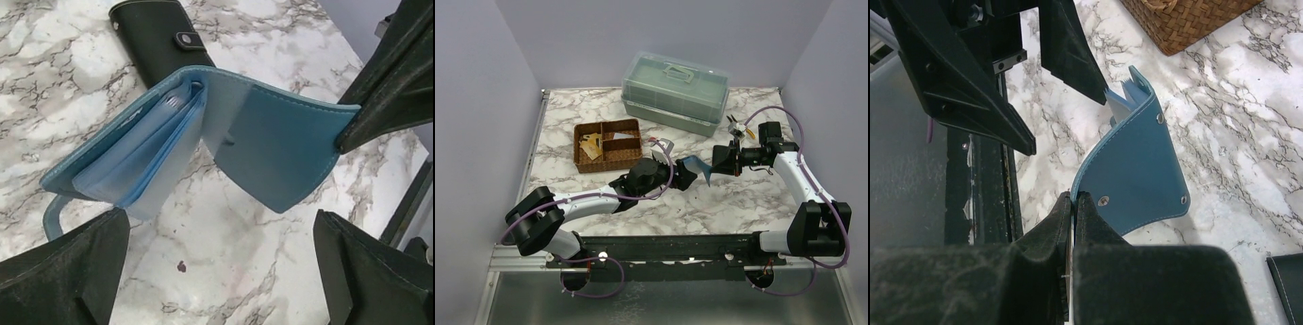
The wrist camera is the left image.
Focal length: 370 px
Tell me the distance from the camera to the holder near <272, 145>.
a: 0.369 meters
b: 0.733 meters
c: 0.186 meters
c
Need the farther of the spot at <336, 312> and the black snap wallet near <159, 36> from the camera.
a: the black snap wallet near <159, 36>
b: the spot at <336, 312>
a
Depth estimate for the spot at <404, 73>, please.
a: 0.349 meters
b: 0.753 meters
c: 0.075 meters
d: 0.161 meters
d
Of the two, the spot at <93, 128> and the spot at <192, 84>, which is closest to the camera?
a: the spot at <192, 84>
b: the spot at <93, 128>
a
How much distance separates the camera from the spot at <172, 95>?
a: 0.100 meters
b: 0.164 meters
b
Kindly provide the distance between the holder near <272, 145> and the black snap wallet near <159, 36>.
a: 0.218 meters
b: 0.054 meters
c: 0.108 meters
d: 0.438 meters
a
